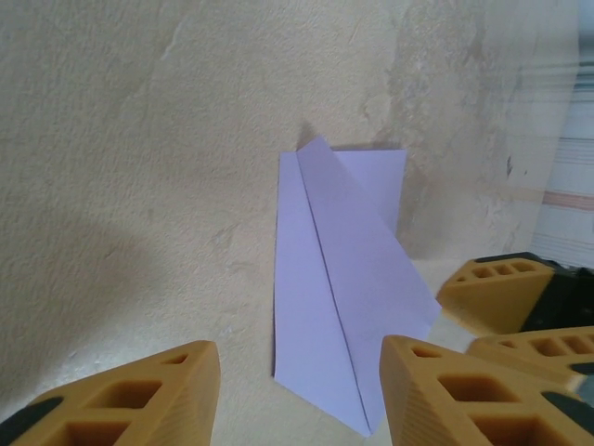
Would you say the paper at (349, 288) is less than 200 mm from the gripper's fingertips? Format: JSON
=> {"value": true}
